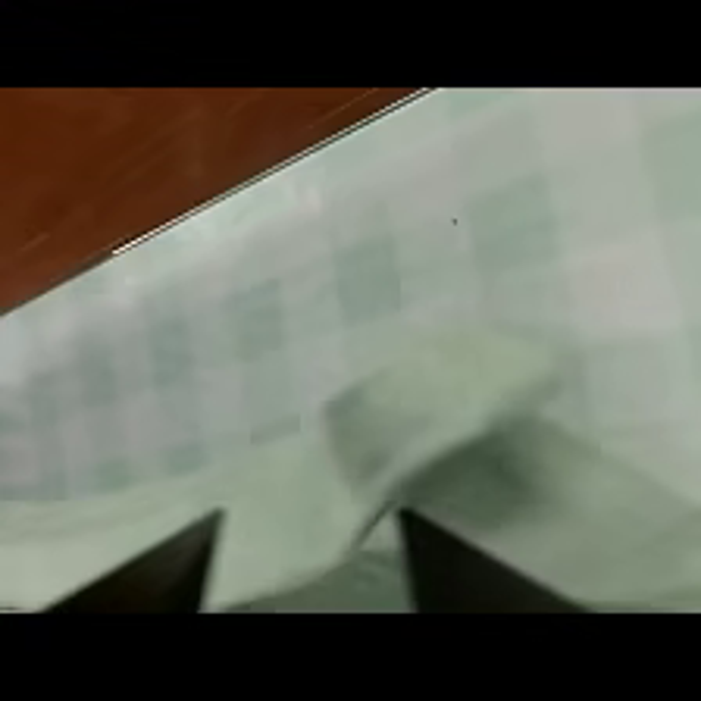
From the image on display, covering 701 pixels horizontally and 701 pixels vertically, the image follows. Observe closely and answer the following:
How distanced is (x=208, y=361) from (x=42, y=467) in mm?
199

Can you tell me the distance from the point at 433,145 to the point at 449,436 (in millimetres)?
137

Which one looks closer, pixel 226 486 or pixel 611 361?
pixel 611 361

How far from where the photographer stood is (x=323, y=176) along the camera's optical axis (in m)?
0.376

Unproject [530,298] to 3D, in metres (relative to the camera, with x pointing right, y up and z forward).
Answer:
(0.097, 0.039, 0.309)

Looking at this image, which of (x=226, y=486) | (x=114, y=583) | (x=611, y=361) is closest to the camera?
(x=114, y=583)

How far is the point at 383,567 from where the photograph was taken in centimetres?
35.6

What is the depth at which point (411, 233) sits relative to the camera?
34.4 cm

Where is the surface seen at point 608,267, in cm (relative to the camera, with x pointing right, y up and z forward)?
(12.2, 4.9, 28.9)

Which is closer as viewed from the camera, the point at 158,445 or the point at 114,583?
the point at 114,583

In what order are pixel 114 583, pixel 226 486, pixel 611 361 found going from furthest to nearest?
pixel 226 486
pixel 611 361
pixel 114 583

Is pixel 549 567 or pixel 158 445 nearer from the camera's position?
pixel 549 567

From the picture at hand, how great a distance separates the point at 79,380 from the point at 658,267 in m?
0.382

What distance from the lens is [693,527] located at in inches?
10.57

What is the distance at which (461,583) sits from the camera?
14.8 centimetres

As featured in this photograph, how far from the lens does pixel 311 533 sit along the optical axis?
0.385m

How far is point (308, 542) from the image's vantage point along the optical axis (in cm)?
38.6

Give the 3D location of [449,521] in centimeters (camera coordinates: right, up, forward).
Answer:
(6.7, -6.1, 33.3)

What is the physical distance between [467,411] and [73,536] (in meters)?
0.331

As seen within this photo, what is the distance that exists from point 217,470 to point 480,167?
0.225 meters

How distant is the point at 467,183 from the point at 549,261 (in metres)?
0.054

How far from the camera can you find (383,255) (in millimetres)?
354

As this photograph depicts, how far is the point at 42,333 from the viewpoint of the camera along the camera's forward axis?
0.542m
